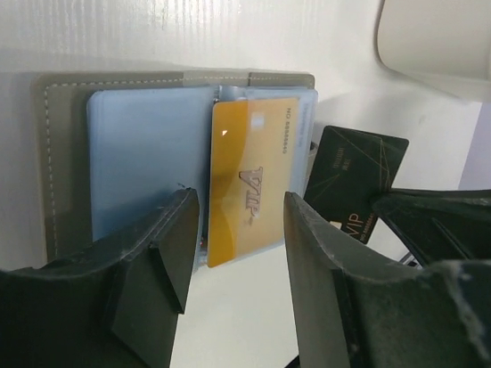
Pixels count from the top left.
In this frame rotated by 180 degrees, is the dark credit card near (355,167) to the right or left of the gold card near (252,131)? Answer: left
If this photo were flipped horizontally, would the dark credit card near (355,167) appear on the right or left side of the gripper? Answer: left
